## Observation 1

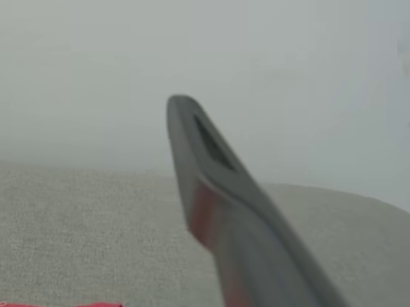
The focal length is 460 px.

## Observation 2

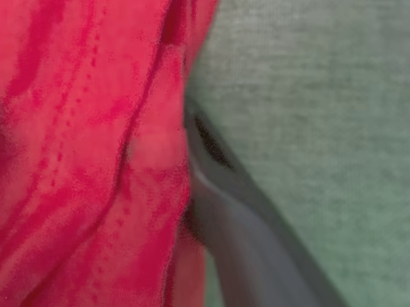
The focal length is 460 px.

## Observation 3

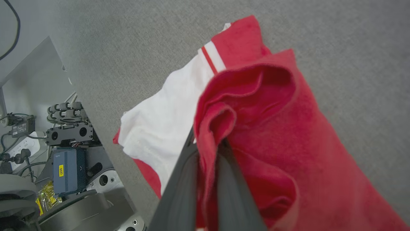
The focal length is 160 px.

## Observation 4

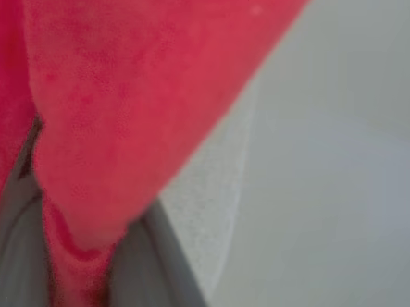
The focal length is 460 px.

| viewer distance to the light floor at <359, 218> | 92.2 cm. |
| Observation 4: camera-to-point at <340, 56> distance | 81.2 cm. |
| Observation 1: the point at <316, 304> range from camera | 7.2 cm. |
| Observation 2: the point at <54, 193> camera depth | 9.4 cm. |
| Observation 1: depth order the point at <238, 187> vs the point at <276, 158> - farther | The point at <276, 158>. |
